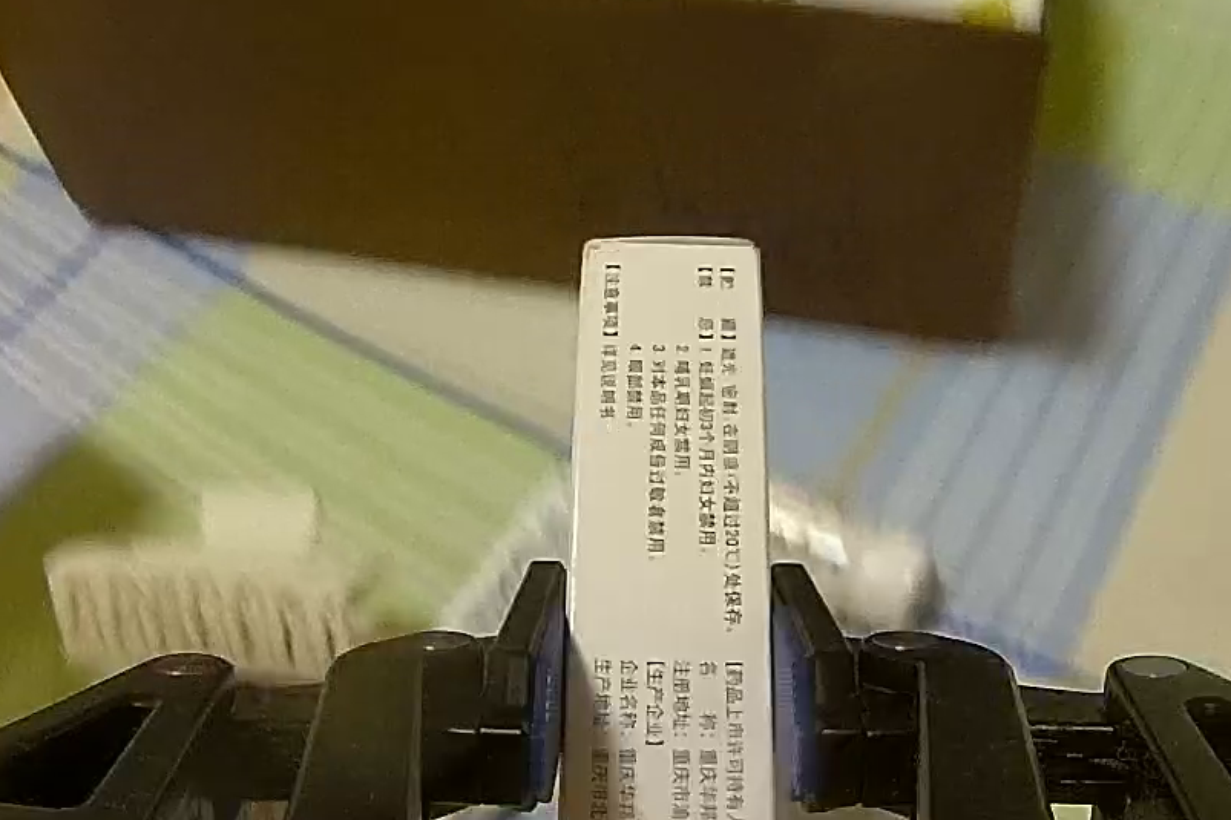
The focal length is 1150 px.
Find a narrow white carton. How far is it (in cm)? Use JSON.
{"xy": [663, 577], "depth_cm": 12.7}
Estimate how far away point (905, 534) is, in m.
0.295
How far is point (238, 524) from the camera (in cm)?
27.9
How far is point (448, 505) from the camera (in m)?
0.316
